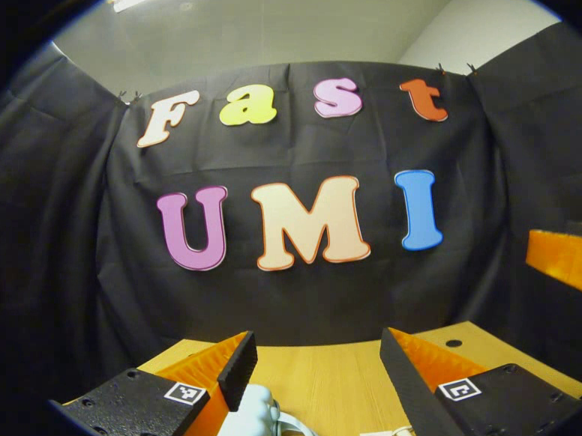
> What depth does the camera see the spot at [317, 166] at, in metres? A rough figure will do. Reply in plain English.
The image puts the spot at [317, 166] at a depth of 0.76 m.
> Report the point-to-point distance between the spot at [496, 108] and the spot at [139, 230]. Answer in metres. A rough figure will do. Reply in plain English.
In the real scene, the spot at [496, 108] and the spot at [139, 230] are separated by 1.60 m, point to point.
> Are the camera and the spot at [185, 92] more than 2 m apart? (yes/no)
no
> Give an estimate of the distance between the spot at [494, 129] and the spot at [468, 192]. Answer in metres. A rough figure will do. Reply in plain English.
Going straight from the spot at [494, 129] to the spot at [468, 192] covers 0.40 m.
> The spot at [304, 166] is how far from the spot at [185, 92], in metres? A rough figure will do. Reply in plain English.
Going straight from the spot at [185, 92] to the spot at [304, 166] covers 0.75 m.
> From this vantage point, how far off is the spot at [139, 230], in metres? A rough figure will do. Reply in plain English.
In camera coordinates, the spot at [139, 230] has a depth of 0.80 m.
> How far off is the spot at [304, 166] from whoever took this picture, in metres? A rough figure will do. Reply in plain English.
The camera depth at the spot at [304, 166] is 0.77 m.
